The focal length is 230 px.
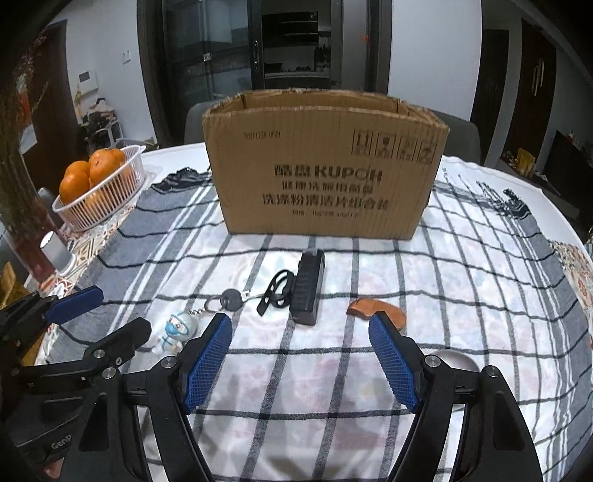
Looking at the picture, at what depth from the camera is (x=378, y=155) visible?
0.184 meters

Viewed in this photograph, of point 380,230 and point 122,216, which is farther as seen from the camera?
point 122,216

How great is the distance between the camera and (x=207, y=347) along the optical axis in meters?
0.084

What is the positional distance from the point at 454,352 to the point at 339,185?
18.7cm

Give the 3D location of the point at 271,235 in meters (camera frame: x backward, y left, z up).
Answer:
(-0.273, 0.034, 0.023)

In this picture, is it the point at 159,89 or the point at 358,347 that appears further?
the point at 159,89

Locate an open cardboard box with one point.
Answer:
(322,171)

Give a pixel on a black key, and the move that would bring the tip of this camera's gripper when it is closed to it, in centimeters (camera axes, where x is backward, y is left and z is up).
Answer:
[232,298], offset (-8.1, 6.6, -0.5)

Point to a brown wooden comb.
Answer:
(375, 307)

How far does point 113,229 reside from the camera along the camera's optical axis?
1.003ft

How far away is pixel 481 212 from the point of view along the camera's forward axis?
1.038 ft

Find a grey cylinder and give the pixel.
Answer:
(55,250)

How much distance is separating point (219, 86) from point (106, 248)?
4.761 feet

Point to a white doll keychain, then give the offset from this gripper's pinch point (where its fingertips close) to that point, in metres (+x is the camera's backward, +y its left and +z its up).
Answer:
(176, 330), offset (-0.042, 0.109, -0.029)

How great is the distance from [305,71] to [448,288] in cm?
352.4

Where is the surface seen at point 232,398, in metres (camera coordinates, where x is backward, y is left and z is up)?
(-0.152, 0.054, -0.115)

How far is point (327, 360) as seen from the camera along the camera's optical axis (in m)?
0.175

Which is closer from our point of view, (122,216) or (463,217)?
(463,217)

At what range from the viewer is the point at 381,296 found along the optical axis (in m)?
0.214

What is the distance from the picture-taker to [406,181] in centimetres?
20.1

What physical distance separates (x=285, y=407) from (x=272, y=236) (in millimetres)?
189

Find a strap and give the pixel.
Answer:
(287,301)

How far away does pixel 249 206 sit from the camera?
24.2 cm
